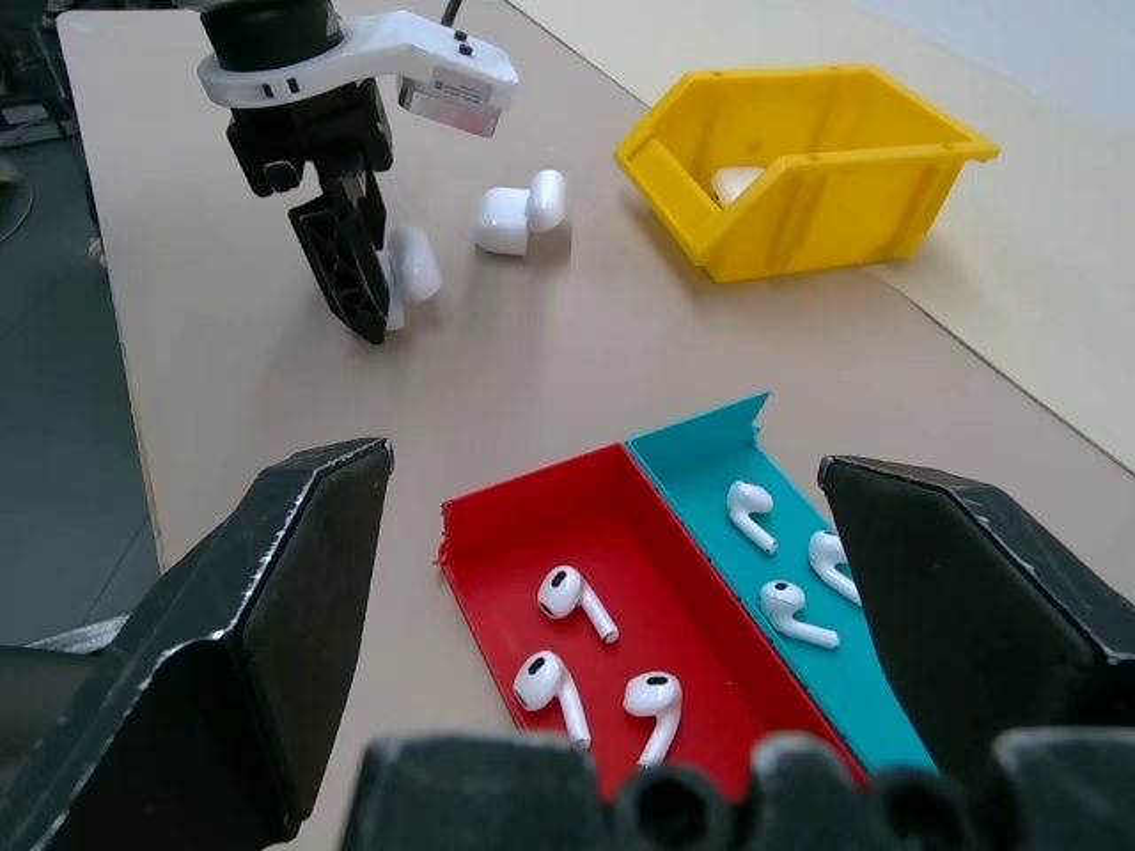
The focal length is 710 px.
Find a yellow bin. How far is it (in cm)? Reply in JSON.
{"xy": [861, 160], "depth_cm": 34.3}
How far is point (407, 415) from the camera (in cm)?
30.4
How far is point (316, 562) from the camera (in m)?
0.07
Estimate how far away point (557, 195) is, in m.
0.39
